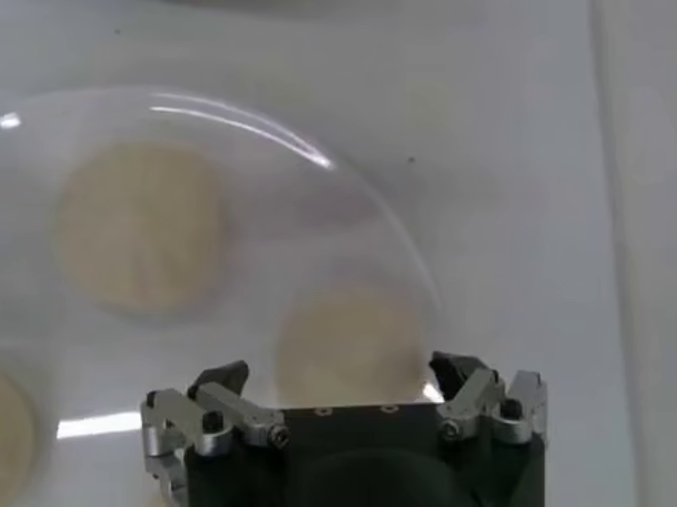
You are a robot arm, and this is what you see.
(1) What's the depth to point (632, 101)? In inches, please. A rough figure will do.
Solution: 14 inches
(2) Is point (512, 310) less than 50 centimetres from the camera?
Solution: yes
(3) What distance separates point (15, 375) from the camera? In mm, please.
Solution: 213 millimetres
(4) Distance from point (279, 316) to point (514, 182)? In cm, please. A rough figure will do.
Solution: 19 centimetres
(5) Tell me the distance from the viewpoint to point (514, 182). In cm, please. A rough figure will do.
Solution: 32 centimetres
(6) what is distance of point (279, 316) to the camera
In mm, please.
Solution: 257 millimetres
